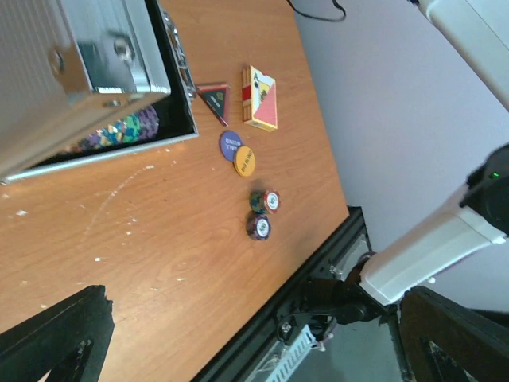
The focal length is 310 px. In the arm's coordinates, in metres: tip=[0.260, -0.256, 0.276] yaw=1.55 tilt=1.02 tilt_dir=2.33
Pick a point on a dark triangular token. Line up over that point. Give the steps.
Dark triangular token: at (215, 95)
Where the gripper would land: (24, 274)
Offset right in the picture ≈ 0.199 m
Offset up in the picture ≈ 0.247 m
Picture right, in the arm's axes = (cos(yaw), sin(yaw)) = (cos(1.55), sin(1.55)) = (0.021, 1.000)
Picture up, in the arm's axes = (-sin(yaw), cos(yaw)) = (-1.000, 0.021)
Move = offset right × picture right + offset up × picture up = 0.199 × (0.021, 1.000) + 0.247 × (-1.000, 0.021) = (-0.243, 0.204) m
Goal = tip + move = (0.260, -0.256) + (-0.243, 0.204) = (0.017, -0.052) m
Distance to move = √((-0.243)² + 0.204²) = 0.317 m
Lined up already (within 0.02 m)? 0.317 ≥ 0.02, so no
